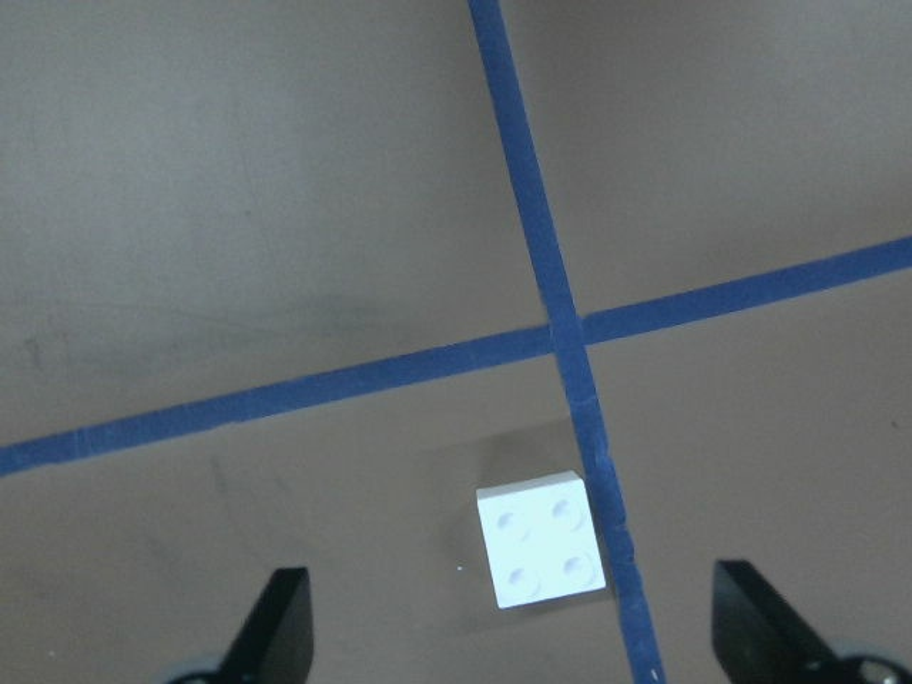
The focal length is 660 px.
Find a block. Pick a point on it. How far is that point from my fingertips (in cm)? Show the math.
Where the fingertips would meet: at (507, 580), depth ≈ 16.0 cm
Block: at (536, 520), depth ≈ 19.5 cm
Ahead = object depth − fingertip depth = 19.5 − 16.0 = 3.5 cm
Right of the fingertips ≈ 1.1 cm
Down from the fingertips ≈ -0.5 cm
Distance = √(ahead² + right² + down²) = √(3.5² + 1.1² + (-0.5)²) = 3.7 cm
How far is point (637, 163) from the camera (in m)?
0.223
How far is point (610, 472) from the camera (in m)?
0.217
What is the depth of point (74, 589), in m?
0.214
